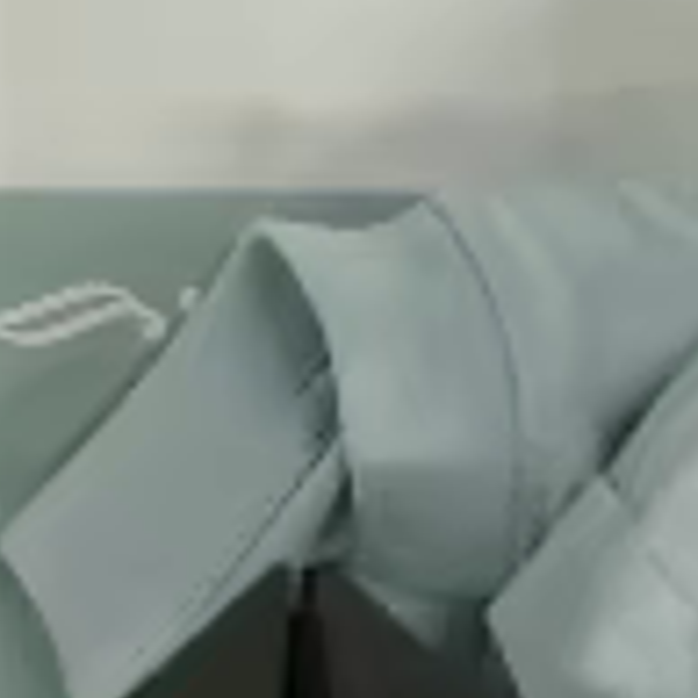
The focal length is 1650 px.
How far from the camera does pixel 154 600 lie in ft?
0.92

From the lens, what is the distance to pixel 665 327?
236 millimetres

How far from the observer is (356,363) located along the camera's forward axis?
0.778ft

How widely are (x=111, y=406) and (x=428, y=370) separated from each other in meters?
0.06

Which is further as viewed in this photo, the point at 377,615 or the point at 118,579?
the point at 118,579

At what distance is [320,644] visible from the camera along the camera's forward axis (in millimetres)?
171

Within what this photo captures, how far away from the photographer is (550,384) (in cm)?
23.6

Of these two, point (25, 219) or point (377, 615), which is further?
point (25, 219)

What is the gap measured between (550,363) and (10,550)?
10.0cm

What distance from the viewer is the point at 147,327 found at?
0.27m

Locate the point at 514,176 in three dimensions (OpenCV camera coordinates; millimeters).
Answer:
(27, -28, 269)

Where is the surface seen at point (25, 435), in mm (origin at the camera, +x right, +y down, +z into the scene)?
(-54, 15, 275)

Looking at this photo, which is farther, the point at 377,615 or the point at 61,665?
the point at 61,665

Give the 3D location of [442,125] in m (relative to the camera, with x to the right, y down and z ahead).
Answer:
(0.015, -0.036, 0.263)

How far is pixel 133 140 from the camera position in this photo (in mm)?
259

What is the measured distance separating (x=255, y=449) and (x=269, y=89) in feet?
0.19

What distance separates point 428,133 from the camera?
10.38 inches

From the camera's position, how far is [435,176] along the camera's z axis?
0.27 meters

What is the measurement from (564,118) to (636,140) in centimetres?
1.3

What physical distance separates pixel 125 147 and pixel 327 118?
3.2 cm

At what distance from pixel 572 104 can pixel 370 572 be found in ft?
0.27
